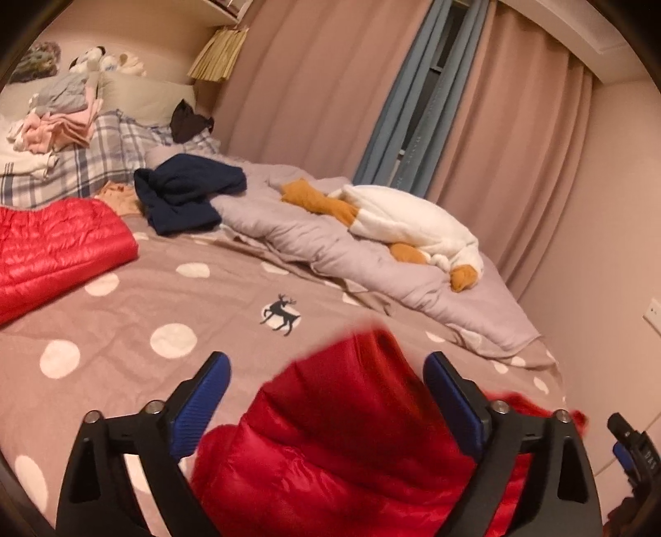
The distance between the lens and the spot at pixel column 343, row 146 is 1.3 m.
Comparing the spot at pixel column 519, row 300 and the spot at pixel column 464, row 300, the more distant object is the spot at pixel column 519, row 300.
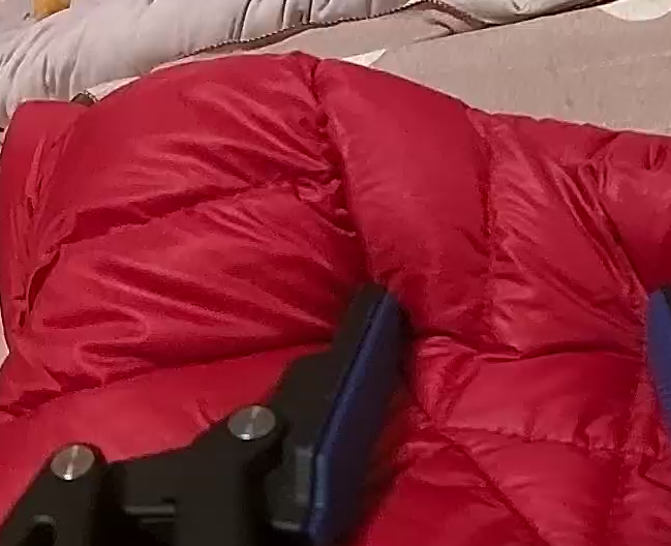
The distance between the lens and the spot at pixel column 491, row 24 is 0.4 m.
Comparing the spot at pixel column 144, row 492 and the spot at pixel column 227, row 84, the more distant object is the spot at pixel column 227, row 84.
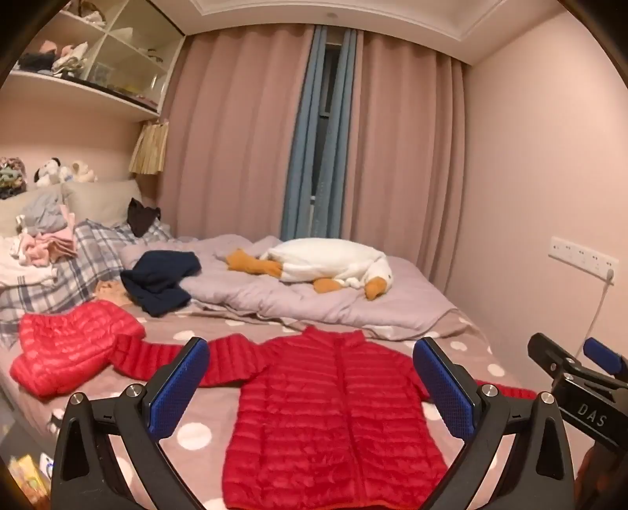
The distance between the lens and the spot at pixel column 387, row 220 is 1.6 m.
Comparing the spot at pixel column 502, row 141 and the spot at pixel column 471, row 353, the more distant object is the spot at pixel column 502, row 141.
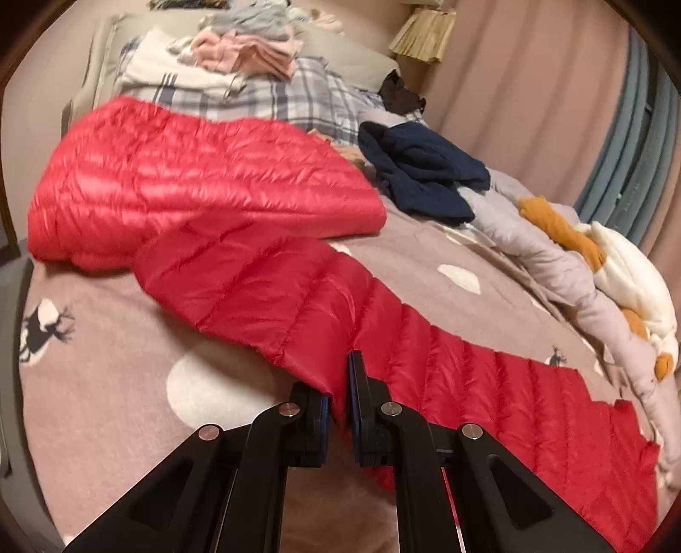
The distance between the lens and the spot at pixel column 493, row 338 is 0.3 m.
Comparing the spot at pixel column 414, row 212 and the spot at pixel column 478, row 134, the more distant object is the spot at pixel column 478, row 134.
